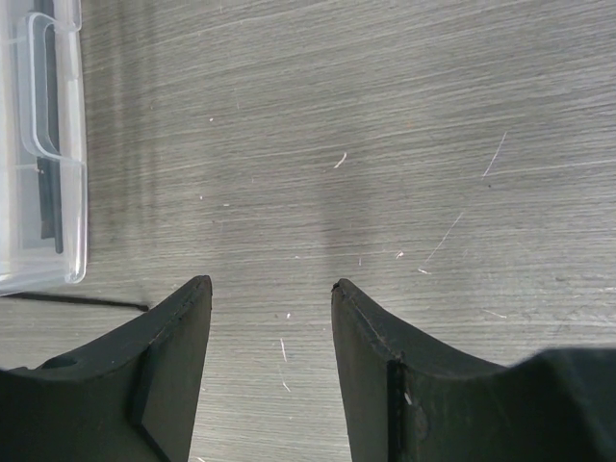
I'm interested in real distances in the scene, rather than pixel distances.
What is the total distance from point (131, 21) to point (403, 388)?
349mm

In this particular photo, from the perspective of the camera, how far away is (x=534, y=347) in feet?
0.829

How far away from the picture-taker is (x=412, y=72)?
26.6 cm

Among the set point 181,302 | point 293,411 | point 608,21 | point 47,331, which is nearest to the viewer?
point 181,302

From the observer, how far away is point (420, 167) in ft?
0.873

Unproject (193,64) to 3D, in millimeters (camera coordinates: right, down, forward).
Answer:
(-85, -123, 304)

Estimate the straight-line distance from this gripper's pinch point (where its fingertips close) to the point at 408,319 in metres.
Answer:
0.149

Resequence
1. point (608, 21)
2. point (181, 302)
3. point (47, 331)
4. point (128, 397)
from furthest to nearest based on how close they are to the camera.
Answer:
point (47, 331), point (608, 21), point (181, 302), point (128, 397)

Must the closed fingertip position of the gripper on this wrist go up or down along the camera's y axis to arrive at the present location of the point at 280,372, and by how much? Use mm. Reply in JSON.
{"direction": "down", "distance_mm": 81}

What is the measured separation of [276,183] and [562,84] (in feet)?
0.586

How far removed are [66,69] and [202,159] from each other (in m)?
0.103

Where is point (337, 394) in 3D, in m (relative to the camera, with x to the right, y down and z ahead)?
(0.019, 0.111, 0.283)

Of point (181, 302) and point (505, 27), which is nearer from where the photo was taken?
point (181, 302)

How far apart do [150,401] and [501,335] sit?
9.22 inches

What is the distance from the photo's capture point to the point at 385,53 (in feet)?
0.883

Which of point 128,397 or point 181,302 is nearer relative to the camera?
point 128,397

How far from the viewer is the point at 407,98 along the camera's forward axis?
267mm

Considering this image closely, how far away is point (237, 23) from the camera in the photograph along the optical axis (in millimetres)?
294

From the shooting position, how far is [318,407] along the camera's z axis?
0.286 metres

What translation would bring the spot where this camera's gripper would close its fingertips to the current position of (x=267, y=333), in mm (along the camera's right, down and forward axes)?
(-15, 53, 146)

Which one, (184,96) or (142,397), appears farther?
(184,96)

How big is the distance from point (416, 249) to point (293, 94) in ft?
0.433

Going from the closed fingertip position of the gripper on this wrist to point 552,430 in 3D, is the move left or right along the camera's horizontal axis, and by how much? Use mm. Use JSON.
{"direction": "right", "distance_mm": 36}

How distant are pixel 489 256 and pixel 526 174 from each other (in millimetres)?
52

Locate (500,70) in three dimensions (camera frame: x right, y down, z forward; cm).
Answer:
(11.2, -9.4, 25.3)

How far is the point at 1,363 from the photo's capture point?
36.2cm

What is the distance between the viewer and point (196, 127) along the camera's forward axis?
304mm
